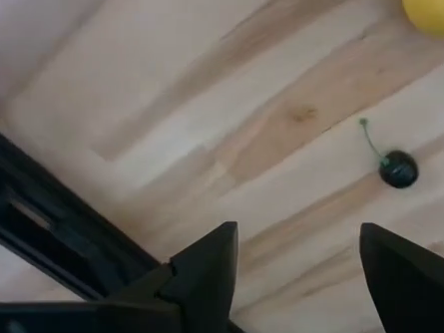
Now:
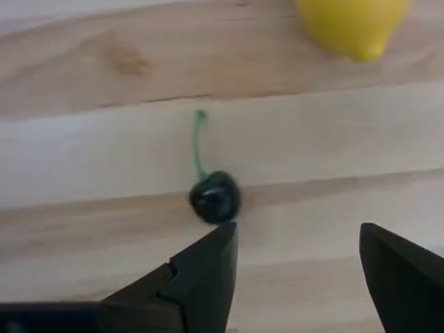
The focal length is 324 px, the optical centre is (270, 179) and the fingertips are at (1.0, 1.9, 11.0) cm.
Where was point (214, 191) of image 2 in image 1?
[399, 168]
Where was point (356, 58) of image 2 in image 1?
out of view
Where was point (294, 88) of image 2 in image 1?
[421, 72]
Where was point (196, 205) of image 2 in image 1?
[388, 181]
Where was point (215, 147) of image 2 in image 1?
[381, 136]
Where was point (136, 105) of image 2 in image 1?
[319, 136]
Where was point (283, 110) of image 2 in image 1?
[421, 88]
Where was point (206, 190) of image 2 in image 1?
[393, 170]
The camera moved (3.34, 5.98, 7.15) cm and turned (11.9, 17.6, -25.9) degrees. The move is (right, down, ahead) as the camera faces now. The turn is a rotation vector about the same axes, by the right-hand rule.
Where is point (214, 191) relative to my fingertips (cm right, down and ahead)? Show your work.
In image 1: (399, 168)
Lens distortion: small
With the camera's turn undone = (399, 168) rotated by (-11.9, -17.6, 25.9) degrees = (276, 267)
Parallax in y = 267 − 191 = 76 px
Pixels from centre = 267 − 179 = 88 px
Depth = (focal length × move down − pixels from centre × move ahead) ÷ parallax = (324 × 5.98 − 88 × 7.15) ÷ 76 = (1937.52 − 629.2) ÷ 76 = 1308.32 ÷ 76 = 17.2 cm
Right of the camera = (x − centre x) × depth ÷ focal length = (214 − 270) × 17.2 ÷ 324 = -3.0 cm
Down from the camera = (y − centre y) × depth ÷ focal length = (191 − 179) × 17.2 ÷ 324 = 0.6 cm
Offset = (right, down, depth) − fingertips = (-3.0, 0.6, 17.2) − (1.0, 1.9, 11.0) = (-4.0, -1.3, 6.2) cm
Between the fingers? no
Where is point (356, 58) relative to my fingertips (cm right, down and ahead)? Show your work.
In image 1: out of view, so can't triangulate
Depth ≈ 13.6 cm
Right of the camera = (x − centre x) × depth ÷ focal length = (356 − 270) × 13.6 ÷ 324 = 3.6 cm
Down from the camera = (y − centre y) × depth ÷ focal length = (58 − 179) × 13.6 ÷ 324 = -5.1 cm
Offset = (right, down, depth) − fingertips = (3.6, -5.1, 13.6) − (1.0, 1.9, 11.0) = (2.6, -7.0, 2.6) cm
Between the fingers? no
